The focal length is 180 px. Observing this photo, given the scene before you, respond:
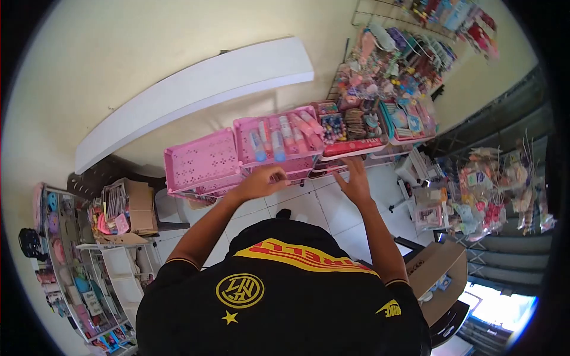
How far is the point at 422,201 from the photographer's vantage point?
81.4 cm

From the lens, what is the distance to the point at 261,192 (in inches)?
18.63

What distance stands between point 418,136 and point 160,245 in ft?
6.91

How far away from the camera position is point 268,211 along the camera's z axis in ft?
4.49

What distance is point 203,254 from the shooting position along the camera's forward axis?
36.4cm

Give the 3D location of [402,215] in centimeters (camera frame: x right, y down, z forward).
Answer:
(106.2, 36.6, 131.7)

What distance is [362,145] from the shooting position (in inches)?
31.33

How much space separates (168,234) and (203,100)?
57.98 inches

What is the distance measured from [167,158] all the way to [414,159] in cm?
160.5

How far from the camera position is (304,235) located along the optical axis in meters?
0.71

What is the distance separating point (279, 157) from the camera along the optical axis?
0.59m

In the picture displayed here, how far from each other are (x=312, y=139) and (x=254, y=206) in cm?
90.6

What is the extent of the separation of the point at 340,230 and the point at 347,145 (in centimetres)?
82.1

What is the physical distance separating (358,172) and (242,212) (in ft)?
3.41

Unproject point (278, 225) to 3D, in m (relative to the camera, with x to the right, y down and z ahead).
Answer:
(-0.009, 0.198, 0.685)

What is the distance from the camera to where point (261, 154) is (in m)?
0.59

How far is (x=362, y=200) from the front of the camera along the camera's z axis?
1.568 feet

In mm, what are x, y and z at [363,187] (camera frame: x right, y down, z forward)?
(236, 38, 487)
